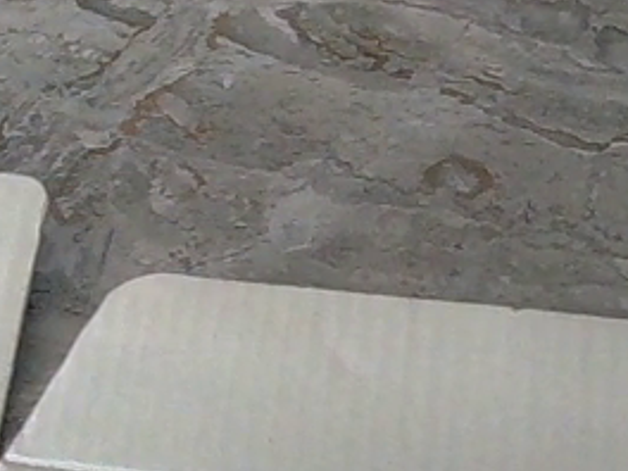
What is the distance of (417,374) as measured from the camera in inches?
6.91

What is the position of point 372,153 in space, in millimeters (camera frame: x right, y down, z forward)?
(13, -19, 207)

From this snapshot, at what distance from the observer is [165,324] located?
0.185m

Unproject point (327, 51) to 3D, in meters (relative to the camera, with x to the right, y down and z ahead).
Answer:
(0.003, -0.046, 0.227)

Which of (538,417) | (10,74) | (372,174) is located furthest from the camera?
(10,74)

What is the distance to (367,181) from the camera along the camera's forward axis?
0.664 ft

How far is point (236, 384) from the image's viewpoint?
0.580ft

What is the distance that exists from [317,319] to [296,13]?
0.297 ft

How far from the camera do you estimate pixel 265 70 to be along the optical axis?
22.4 cm

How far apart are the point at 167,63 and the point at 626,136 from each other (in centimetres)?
11.0

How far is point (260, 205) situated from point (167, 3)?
0.073 meters

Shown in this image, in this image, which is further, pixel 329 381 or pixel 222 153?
pixel 222 153

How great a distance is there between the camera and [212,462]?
0.552 feet

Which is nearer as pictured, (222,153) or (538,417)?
(538,417)

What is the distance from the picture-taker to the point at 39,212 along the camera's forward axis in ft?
0.600

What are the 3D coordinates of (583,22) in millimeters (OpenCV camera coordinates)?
(67, -53, 227)

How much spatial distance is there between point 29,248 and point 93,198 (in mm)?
26

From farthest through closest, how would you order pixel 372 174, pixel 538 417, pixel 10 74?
pixel 10 74 → pixel 372 174 → pixel 538 417

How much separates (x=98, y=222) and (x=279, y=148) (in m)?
0.043

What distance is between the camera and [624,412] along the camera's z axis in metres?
0.169

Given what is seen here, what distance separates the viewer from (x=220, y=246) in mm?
195

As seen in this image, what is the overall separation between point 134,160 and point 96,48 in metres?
0.040
